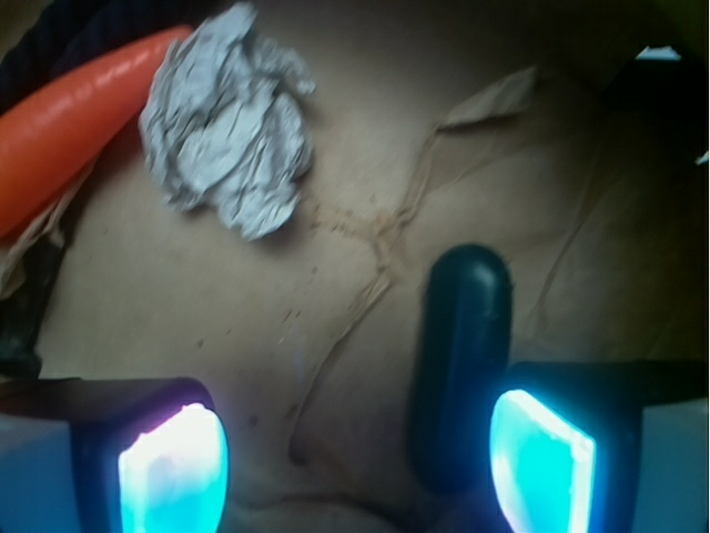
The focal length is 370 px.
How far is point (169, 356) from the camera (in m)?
0.14
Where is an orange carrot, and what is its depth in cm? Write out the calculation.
Position in the image: (62, 124)
Edge pixels: (47, 85), (105, 143)
Size in pixels = √((105 − 47)² + (143 − 85)²) = 82 px
Actual size ≈ 2.7 cm
Depth = focal length × actual size ÷ size in pixels = 370 × 2.7 ÷ 82 = 12.2 cm
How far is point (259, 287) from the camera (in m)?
0.14
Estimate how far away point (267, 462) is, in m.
0.14
